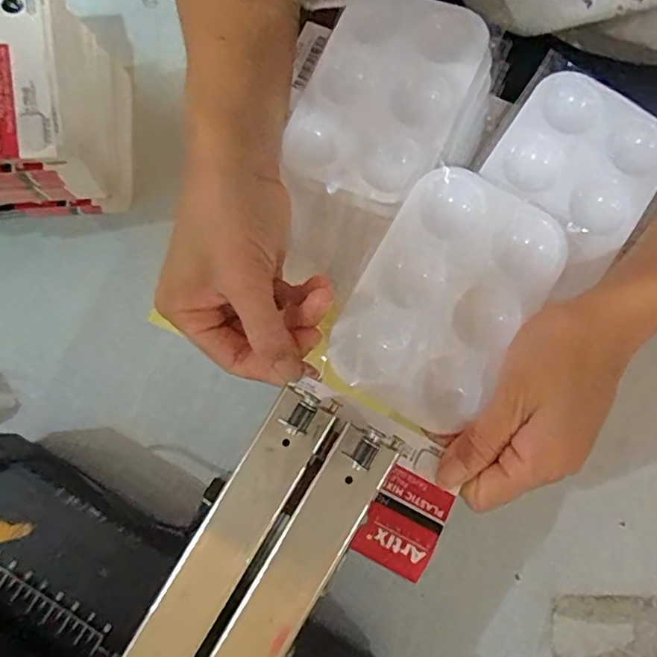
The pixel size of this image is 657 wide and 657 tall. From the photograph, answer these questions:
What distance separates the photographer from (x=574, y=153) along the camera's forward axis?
0.957 ft

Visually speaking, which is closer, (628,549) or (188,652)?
(188,652)

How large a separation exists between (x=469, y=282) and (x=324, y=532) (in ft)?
0.45

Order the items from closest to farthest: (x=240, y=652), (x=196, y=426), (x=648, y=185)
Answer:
(x=240, y=652) < (x=648, y=185) < (x=196, y=426)

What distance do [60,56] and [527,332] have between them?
0.29 metres

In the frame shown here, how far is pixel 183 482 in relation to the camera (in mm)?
337

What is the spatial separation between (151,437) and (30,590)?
0.322 ft

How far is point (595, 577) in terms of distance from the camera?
0.31m

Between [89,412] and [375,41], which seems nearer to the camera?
[375,41]

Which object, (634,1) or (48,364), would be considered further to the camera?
(48,364)

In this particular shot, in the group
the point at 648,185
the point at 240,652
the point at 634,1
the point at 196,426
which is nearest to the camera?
the point at 240,652

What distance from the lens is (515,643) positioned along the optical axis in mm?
301

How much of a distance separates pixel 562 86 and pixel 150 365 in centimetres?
29.4

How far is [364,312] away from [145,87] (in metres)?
0.24

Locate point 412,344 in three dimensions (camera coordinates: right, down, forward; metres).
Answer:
(0.042, 0.008, 0.269)

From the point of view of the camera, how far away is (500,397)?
0.24 m

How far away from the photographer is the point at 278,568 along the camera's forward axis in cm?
22.0

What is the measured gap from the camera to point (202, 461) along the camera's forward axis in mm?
341

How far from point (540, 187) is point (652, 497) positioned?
0.641ft

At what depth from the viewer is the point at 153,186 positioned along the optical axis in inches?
14.88

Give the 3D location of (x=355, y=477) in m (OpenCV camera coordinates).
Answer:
(0.011, 0.060, 0.219)

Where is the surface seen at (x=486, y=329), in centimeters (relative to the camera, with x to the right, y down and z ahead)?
(7.8, 0.0, 26.5)

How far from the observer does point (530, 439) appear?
0.23m
